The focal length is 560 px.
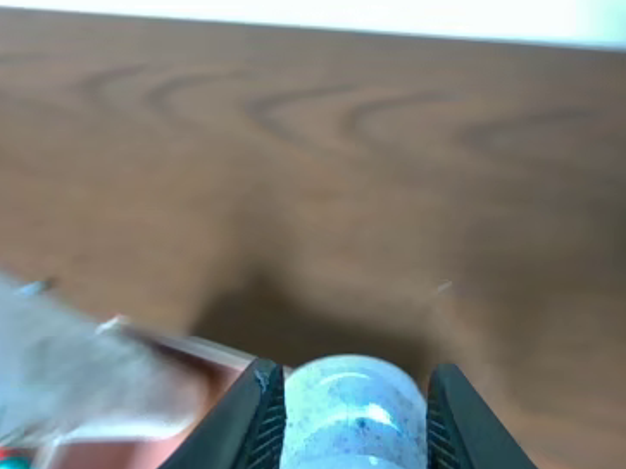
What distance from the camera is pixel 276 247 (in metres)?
0.460

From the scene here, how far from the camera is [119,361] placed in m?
0.330

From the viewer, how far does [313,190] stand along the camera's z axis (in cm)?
47.2

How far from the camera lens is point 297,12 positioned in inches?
20.34

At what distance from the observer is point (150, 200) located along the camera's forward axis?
1.677 ft

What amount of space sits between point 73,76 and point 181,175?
0.650 ft

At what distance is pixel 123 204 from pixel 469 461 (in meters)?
0.494

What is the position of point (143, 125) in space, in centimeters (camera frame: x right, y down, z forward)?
(-16.3, -10.7, 54.8)

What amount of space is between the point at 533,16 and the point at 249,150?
26.5 centimetres

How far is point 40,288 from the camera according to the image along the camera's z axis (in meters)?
0.506

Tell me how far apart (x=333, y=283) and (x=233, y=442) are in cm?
36.1

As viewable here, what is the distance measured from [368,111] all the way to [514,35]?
141 millimetres

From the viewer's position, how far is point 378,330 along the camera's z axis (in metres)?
0.411

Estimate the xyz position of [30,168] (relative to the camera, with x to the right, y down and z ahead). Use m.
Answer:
(-0.278, -0.066, 0.566)

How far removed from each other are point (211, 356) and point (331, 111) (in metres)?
0.234

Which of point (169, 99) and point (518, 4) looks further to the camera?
point (169, 99)

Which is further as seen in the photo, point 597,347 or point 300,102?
point 300,102

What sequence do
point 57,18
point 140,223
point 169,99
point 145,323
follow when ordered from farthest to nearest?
point 57,18, point 169,99, point 140,223, point 145,323

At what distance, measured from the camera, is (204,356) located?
0.402 metres

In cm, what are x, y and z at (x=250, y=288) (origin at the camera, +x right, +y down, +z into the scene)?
(-4.8, 4.2, 45.2)

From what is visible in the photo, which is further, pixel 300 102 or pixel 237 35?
pixel 237 35

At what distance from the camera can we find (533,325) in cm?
38.3

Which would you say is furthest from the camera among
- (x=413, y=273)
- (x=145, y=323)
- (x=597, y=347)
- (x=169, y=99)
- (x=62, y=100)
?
(x=62, y=100)
